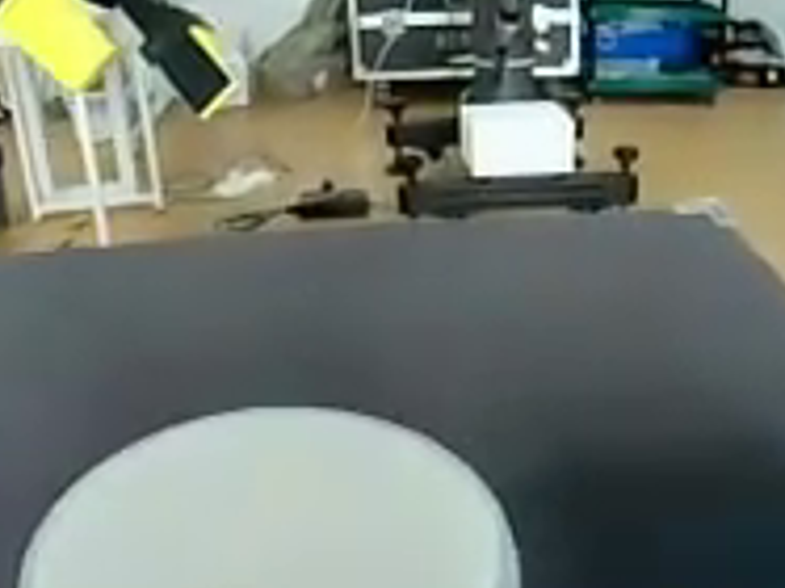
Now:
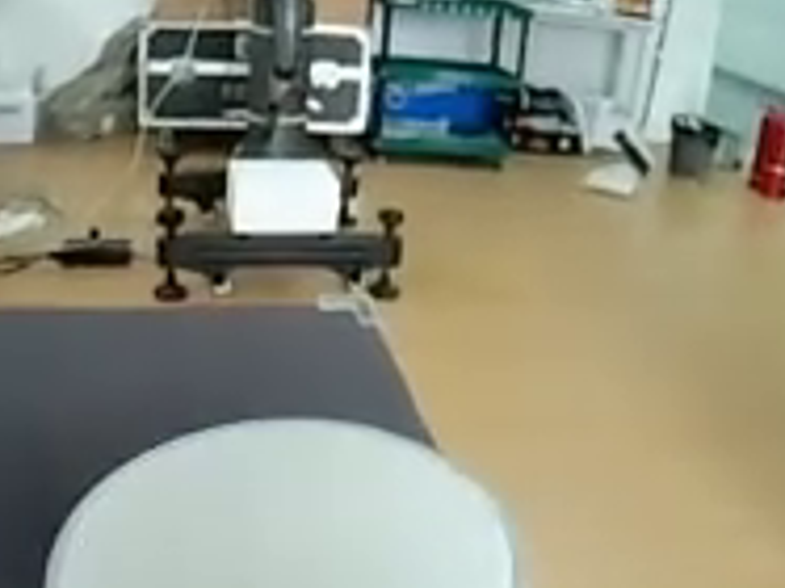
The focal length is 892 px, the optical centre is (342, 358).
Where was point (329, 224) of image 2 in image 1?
[565, 164]
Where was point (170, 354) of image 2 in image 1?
[556, 260]
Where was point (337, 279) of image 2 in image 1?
[578, 217]
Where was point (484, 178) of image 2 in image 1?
[699, 114]
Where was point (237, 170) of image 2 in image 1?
[469, 115]
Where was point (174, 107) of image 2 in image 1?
[394, 59]
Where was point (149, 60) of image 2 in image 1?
[359, 15]
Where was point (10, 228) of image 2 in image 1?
[241, 187]
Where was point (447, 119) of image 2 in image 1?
[656, 58]
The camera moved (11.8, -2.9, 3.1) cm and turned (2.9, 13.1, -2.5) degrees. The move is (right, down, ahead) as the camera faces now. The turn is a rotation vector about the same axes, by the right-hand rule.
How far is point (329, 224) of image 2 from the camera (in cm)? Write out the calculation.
Same point in image 1: (565, 164)
Lens distortion: too large to triangulate
Depth ≈ 249.4 cm
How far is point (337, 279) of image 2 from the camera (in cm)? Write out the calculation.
Same point in image 1: (578, 217)
Lens distortion: too large to triangulate
Depth ≈ 260.2 cm
